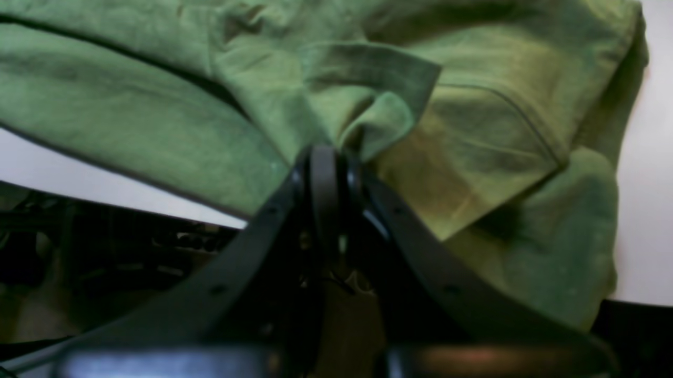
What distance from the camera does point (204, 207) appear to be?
0.572ft

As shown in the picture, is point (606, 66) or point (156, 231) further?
point (156, 231)

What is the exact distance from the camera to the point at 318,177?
0.093m

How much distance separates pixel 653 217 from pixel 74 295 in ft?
4.569

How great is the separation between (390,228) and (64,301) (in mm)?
1360

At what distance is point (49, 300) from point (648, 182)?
148.6cm

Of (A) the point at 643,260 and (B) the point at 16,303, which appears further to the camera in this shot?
(B) the point at 16,303

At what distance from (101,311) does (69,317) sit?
12.7 cm

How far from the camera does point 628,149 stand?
0.554 ft

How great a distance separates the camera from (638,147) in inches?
6.63

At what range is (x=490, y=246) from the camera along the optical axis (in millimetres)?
157

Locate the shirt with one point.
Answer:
(473, 130)

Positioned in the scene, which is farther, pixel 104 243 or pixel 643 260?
pixel 104 243

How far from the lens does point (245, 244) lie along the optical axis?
0.231ft

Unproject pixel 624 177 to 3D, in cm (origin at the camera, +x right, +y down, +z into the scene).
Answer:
(16.9, -0.7, 16.8)

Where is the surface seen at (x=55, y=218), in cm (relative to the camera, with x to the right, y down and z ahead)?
(-98.6, 10.0, 99.4)

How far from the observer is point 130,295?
94.7 cm

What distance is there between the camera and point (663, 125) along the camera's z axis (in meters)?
0.168
